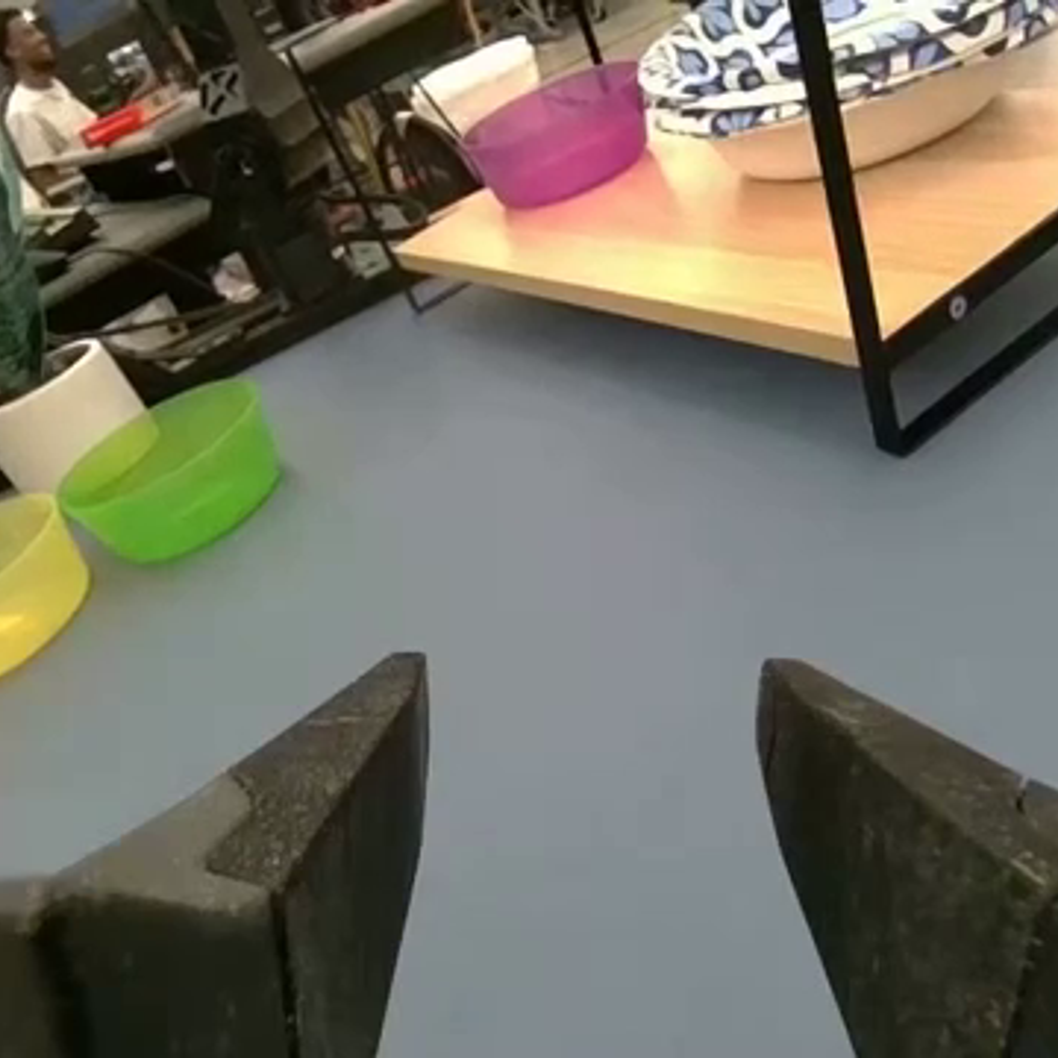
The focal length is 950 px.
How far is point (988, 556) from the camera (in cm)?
27.5
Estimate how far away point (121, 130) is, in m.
1.084
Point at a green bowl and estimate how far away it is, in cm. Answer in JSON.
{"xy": [174, 480], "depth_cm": 46.0}
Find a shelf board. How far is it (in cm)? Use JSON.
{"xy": [689, 248], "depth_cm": 43.2}
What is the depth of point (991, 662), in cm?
24.6
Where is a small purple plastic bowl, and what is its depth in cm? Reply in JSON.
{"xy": [559, 142], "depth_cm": 55.2}
